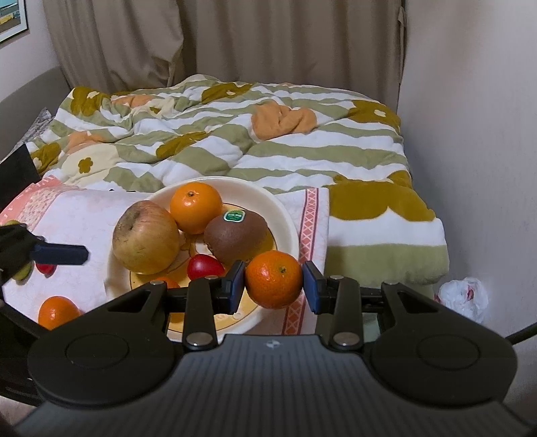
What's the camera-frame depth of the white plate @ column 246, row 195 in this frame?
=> 284 mm.
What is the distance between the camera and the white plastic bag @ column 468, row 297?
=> 419 mm.
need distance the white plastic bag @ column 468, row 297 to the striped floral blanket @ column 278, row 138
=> 700 mm.
